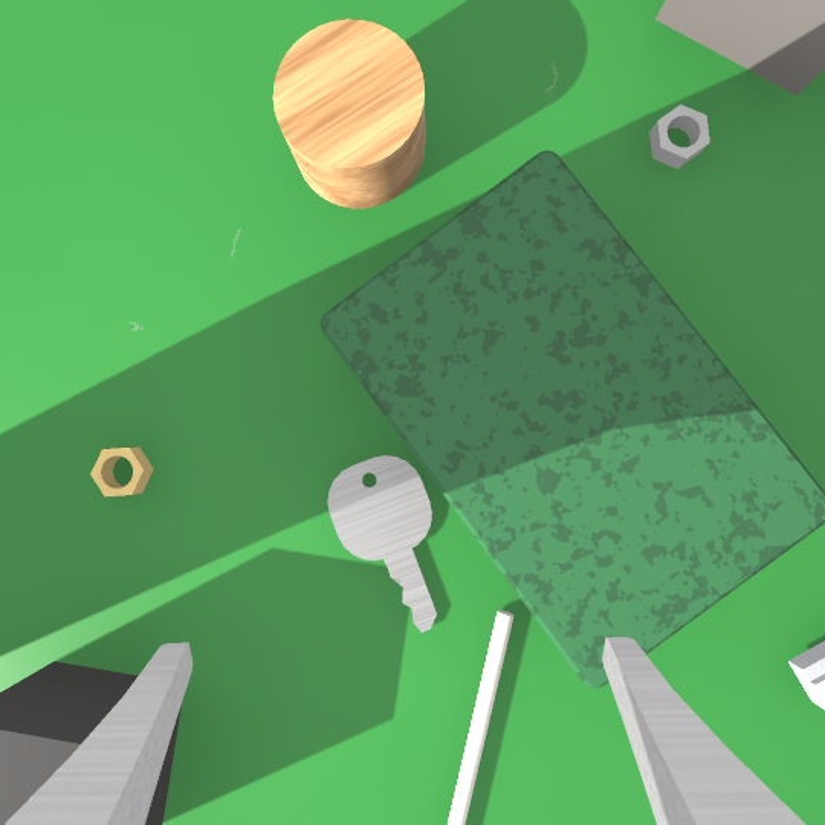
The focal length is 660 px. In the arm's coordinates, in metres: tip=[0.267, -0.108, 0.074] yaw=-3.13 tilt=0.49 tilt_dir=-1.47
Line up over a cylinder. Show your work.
Cylinder: pixel (353, 112)
Going straight down, the gripper lands at: (410, 565)
Offset right in the image ≈ -0.012 m
Offset up in the image ≈ 0.113 m
Image right, in the arm's axes = (cos(yaw), sin(yaw)) = (cos(-3.13), sin(-3.13)) = (-1.000, -0.012)
Image up, in the arm's axes = (-sin(yaw), cos(yaw)) = (0.012, -1.000)
Move = offset right × image right + offset up × image up = -0.012 × (-1.000, -0.012) + 0.113 × (0.012, -1.000) = (0.013, -0.113) m
New position = tip + move = (0.267, -0.108) + (0.013, -0.113) = (0.280, -0.221) m
Distance to move = √(0.013² + (-0.113)²) = 0.114 m
Lined up before the move (within 0.02 m)? 0.114 ≥ 0.02, so no
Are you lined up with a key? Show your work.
Key: pixel (387, 524)
Going straight down, the gripper lands at: (410, 565)
Offset right in the image ≈ -0.006 m
Offset up in the image ≈ 0.011 m
Image right, in the arm's axes = (cos(yaw), sin(yaw)) = (cos(-3.13), sin(-3.13)) = (-1.000, -0.012)
Image up, in the arm's axes = (-sin(yaw), cos(yaw)) = (0.012, -1.000)
Move = offset right × image right + offset up × image up = -0.006 × (-1.000, -0.012) + 0.011 × (0.012, -1.000) = (0.006, -0.011) m
New position = tip + move = (0.267, -0.108) + (0.006, -0.011) = (0.273, -0.119) m
Distance to move = √(0.006² + (-0.011)²) = 0.013 m
Lined up (within 0.02 m)? 0.013 < 0.02, so yes
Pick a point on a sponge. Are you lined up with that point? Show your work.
Sponge: pixel (575, 417)
Going straight down, the gripper lands at: (410, 565)
Offset right in the image ≈ 0.037 m
Offset up in the image ≈ 0.039 m
Image right, in the arm's axes = (cos(yaw), sin(yaw)) = (cos(-3.13), sin(-3.13)) = (-1.000, -0.012)
Image up, in the arm's axes = (-sin(yaw), cos(yaw)) = (0.012, -1.000)
Move = offset right × image right + offset up × image up = 0.037 × (-1.000, -0.012) + 0.039 × (0.012, -1.000) = (-0.037, -0.039) m
New position = tip + move = (0.267, -0.108) + (-0.037, -0.039) = (0.230, -0.147) m
Distance to move = √((-0.037)² + (-0.039)²) = 0.054 m
Lined up (within 0.02 m)? 0.054 ≥ 0.02, so no
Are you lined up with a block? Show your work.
Block: pixel (29, 743)
Going straight down, the gripper lands at: (410, 565)
Offset right in the image ≈ -0.082 m
Offset up in the image ≈ -0.030 m
Image right, in the arm's axes = (cos(yaw), sin(yaw)) = (cos(-3.13), sin(-3.13)) = (-1.000, -0.012)
Image up, in the arm's axes = (-sin(yaw), cos(yaw)) = (0.012, -1.000)
Move = offset right × image right + offset up × image up = -0.082 × (-1.000, -0.012) + (-0.030) × (0.012, -1.000) = (0.082, 0.031) m
New position = tip + move = (0.267, -0.108) + (0.082, 0.031) = (0.349, -0.077) m
Distance to move = √(0.082² + 0.031²) = 0.088 m
Lined up (within 0.02 m)? 0.088 ≥ 0.02, so no
